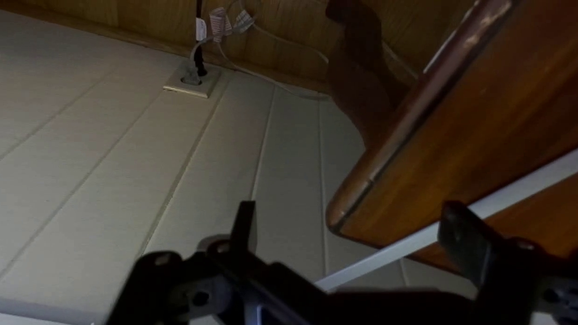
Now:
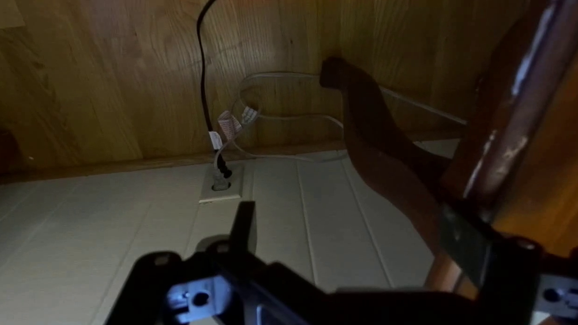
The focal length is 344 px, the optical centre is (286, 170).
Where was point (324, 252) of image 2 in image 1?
[272, 171]
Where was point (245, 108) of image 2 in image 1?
[242, 11]
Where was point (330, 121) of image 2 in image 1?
[322, 60]
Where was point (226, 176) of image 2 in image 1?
[199, 74]
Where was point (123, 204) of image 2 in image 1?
[80, 62]
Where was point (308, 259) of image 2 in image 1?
[254, 172]
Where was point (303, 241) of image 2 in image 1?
[255, 156]
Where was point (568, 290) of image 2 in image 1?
on the gripper
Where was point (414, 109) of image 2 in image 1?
[406, 78]
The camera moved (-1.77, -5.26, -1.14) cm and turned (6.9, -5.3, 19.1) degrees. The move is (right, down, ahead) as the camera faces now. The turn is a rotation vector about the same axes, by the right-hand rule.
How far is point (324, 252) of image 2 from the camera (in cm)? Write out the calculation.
In image 1: (272, 171)
Lens distortion: small
Corrected for the turn = (272, 171) rotated by (-6.9, 5.3, -19.1) degrees = (311, 211)
Disparity in y = 211 − 252 = -41 px
Pixels from centre = 211 − 170 = 41 px
Depth = (focal length × move down − pixels from centre × move ahead) / disparity = (344 × (-5.26) − 41 × (-1.14)) / (-41) = (-1809.44 − (-46.74)) / (-41) = -1762.7 / (-41) = 43.0 cm
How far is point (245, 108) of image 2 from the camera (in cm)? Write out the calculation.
In image 1: (242, 11)
Lens distortion: small
Corrected for the turn = (242, 11) rotated by (-6.9, 5.3, -19.1) degrees = (235, 76)
Disparity in y = 76 − 108 = -32 px
Pixels from centre = 76 − 170 = -94 px
Depth = (focal length × move down − pixels from centre × move ahead) / disparity = (344 × (-5.26) − (-94) × (-1.14)) / (-32) = (-1809.44 − 107.16) / (-32) = -1916.6 / (-32) = 59.9 cm
